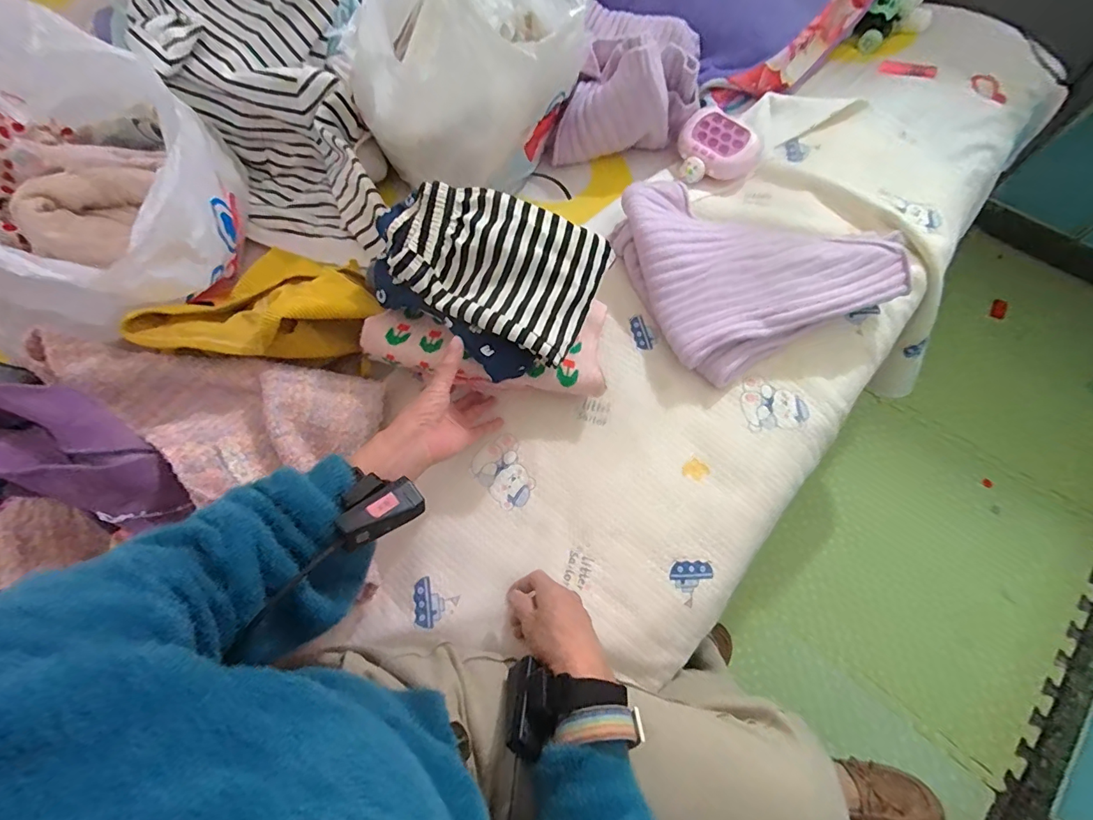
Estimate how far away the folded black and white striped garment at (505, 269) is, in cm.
51.1
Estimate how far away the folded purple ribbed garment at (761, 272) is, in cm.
63.3
